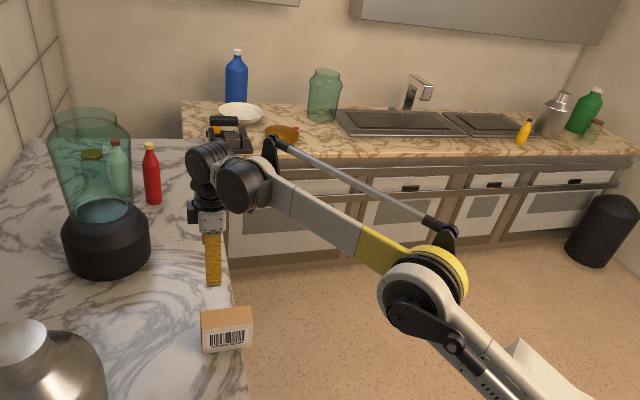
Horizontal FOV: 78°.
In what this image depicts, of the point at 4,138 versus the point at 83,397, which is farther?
the point at 4,138

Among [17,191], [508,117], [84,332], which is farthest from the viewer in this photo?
[508,117]

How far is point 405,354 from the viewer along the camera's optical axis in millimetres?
2212

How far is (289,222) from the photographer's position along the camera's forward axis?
2.35 m

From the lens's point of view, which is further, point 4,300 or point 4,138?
point 4,138

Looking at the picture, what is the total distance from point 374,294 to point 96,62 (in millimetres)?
2251

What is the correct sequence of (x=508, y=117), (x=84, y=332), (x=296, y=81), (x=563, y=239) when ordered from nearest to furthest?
(x=84, y=332) < (x=296, y=81) < (x=508, y=117) < (x=563, y=239)

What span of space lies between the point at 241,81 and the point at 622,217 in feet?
9.29

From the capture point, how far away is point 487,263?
9.847 ft

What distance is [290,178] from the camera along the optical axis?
7.085 ft

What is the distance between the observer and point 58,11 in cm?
222.5

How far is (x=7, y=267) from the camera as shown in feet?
3.87

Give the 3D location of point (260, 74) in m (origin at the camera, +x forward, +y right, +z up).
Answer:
(2.760, -0.414, 0.873)

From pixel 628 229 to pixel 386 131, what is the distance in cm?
203.2

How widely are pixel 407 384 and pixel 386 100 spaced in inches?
81.92

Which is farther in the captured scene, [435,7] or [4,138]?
[435,7]

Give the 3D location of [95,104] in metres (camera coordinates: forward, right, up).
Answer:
(2.556, -1.447, 0.615)

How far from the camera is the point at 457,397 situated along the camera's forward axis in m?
2.04

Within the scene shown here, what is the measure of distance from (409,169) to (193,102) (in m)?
1.37

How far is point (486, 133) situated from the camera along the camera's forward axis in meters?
2.65

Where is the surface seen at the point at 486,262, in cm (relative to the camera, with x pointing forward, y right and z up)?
(301.0, 126.3, -47.4)

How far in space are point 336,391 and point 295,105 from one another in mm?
1735

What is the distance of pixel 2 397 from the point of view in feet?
2.19
